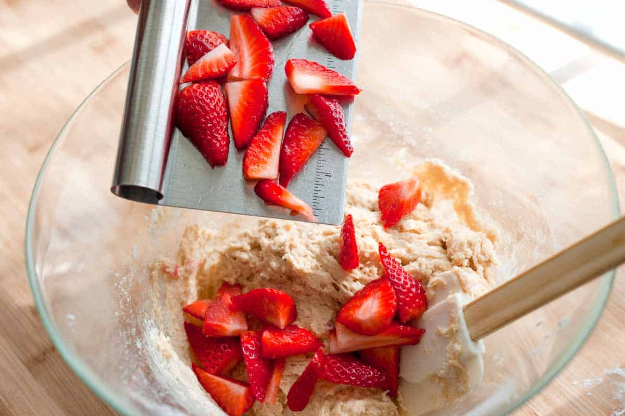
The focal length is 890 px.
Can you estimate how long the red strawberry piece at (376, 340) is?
about 0.037 m

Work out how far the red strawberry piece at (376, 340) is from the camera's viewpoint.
about 0.374 m

